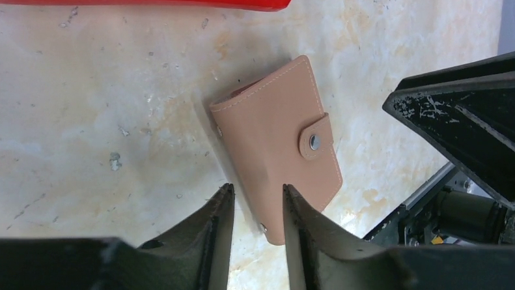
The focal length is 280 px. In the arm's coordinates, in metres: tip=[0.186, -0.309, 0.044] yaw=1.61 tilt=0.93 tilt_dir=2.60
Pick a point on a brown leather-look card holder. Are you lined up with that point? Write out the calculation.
Brown leather-look card holder: at (271, 118)
Going straight down, the gripper lands at: (225, 180)
Gap right in the picture ≈ 0.018 m
Gap up in the picture ≈ 0.038 m
Picture right, in the arm's axes = (cos(yaw), sin(yaw)) = (cos(1.61), sin(1.61)) = (-0.039, 0.999)
Picture up, in the arm's axes = (-sin(yaw), cos(yaw)) = (-0.999, -0.039)
Move = gap right · picture right + gap up · picture up = 0.018 · (-0.039, 0.999) + 0.038 · (-0.999, -0.039) = (-0.039, 0.016) m
Goal = tip + move = (0.186, -0.309) + (-0.039, 0.016) = (0.147, -0.293) m
Distance to move = √((-0.039)² + 0.016²) = 0.042 m
Lined up (within 0.02 m)? 0.042 ≥ 0.02, so no
